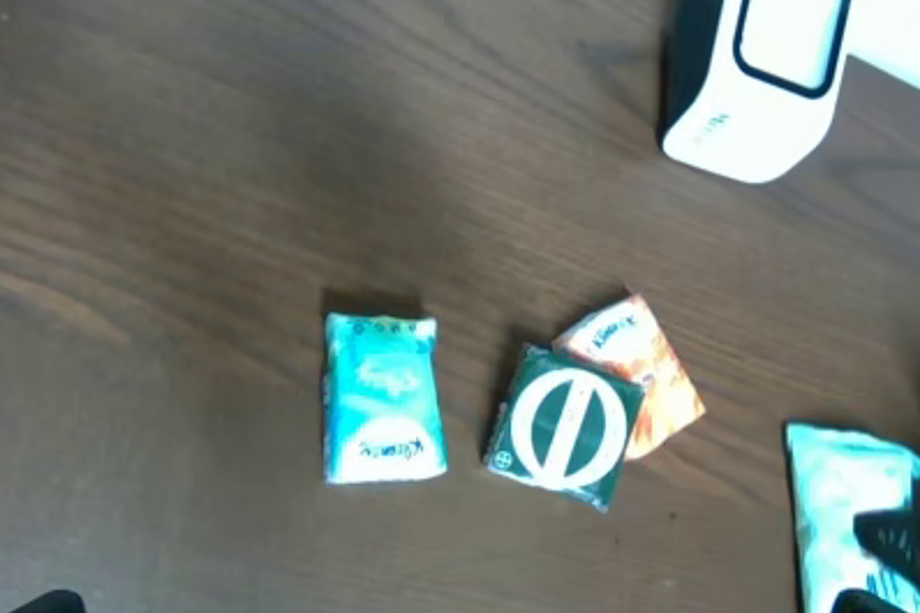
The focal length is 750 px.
<question>Panning a tight window horizontally from the white barcode scanner toward the teal packet at column 384, row 424: is that a pan to the right or left?
(1) right
(2) left</question>
<answer>(2) left</answer>
<question>Is the round logo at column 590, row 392's center x pixel coordinate less than the teal packet at column 384, row 424's?
(1) yes
(2) no</question>
<answer>(2) no</answer>
<question>Does the white barcode scanner lie within pixel columns 0 to width / 2?
(1) no
(2) yes</question>
<answer>(1) no</answer>
<question>When a scanner sweeps this picture from top to bottom, does it reach the teal packet at column 384, row 424 earlier than the white barcode scanner?
(1) yes
(2) no</question>
<answer>(2) no</answer>
